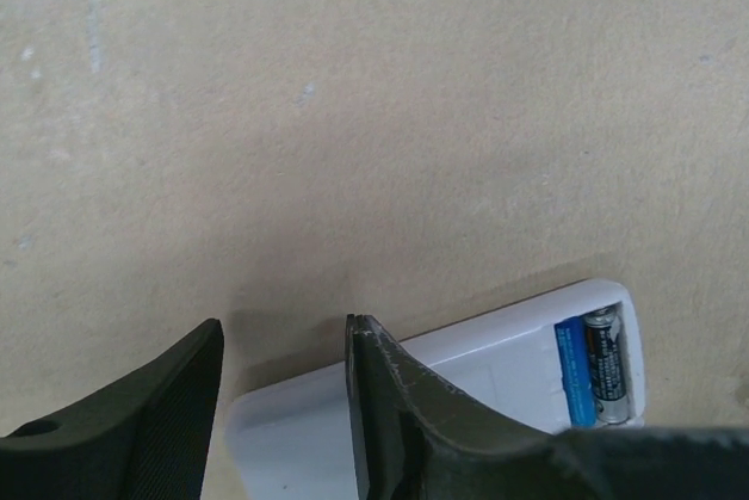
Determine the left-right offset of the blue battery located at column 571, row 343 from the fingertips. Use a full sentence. The sideways correction needed to align the end effector with the blue battery located at column 571, row 343 is 8.6 cm to the right.
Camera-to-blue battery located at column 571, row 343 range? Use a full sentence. From the look of it, the blue battery located at column 571, row 343 is 15.6 cm from the camera.
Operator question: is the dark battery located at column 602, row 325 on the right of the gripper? Yes.
